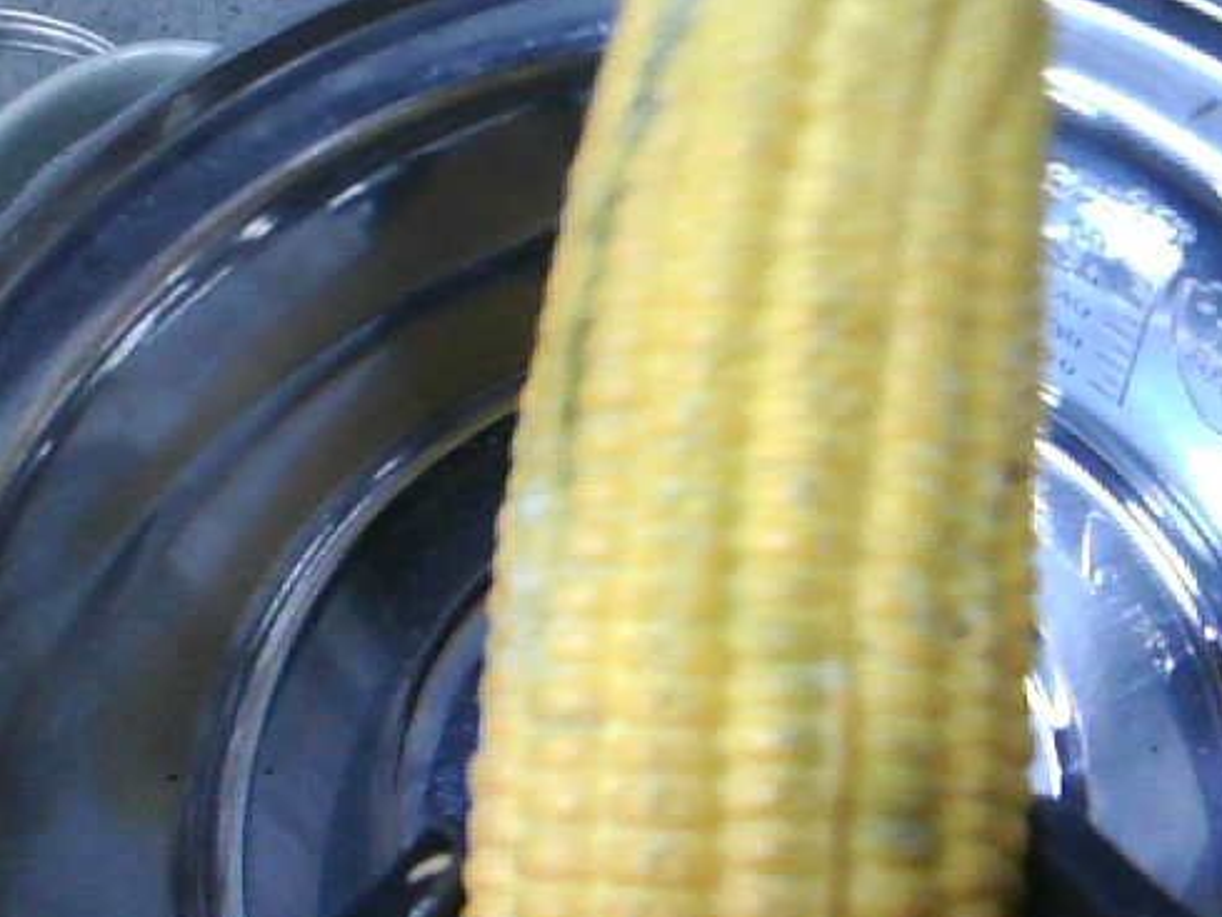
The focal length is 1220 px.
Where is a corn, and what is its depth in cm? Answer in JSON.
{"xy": [753, 758], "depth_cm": 9.2}
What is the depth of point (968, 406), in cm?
10.1
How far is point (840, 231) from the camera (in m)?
0.102
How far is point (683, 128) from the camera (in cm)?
10.6
